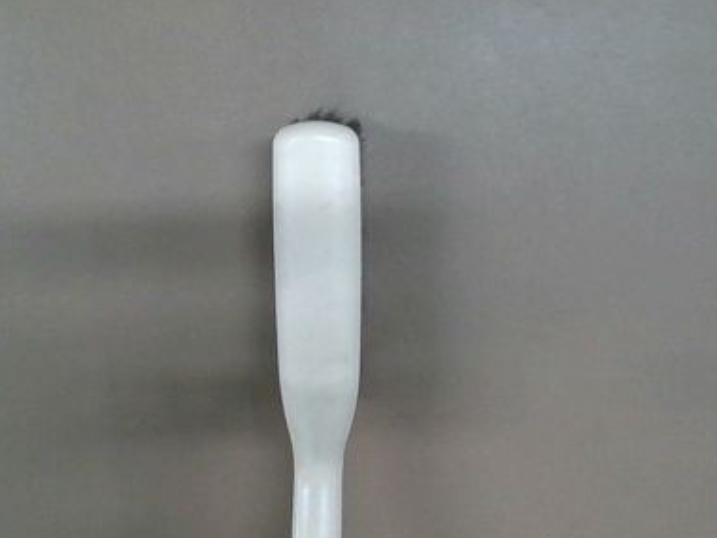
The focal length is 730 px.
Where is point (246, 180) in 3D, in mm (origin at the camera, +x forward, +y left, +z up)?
(364, 55, 44)

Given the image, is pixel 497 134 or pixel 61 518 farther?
pixel 61 518

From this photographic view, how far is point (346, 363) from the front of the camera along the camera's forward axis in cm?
32.4

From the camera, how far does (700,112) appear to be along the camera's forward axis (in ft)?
1.14

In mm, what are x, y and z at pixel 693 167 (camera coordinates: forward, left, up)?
(352, -163, 50)

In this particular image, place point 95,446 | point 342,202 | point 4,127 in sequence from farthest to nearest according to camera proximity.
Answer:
point 95,446 > point 4,127 > point 342,202

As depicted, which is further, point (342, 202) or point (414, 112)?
point (414, 112)

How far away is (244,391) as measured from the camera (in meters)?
0.38

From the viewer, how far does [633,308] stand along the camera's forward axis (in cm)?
36.5

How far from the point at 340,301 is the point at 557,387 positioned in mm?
133

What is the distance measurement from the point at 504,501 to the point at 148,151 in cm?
25.9

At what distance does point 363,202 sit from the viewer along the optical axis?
36.3 cm

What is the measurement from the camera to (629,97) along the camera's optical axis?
1.141 ft

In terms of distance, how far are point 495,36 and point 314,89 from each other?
8.9cm

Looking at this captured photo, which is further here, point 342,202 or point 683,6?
point 683,6

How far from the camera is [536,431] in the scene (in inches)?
14.90

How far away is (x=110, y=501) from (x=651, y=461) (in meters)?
0.29

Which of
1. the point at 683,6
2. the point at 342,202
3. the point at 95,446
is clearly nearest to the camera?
the point at 342,202

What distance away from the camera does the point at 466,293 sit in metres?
0.37

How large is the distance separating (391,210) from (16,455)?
0.24 m

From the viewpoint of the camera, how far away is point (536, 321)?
368 millimetres

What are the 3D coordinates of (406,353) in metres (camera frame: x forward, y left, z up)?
(0.375, -0.025, -0.044)

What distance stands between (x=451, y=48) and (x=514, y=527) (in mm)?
251
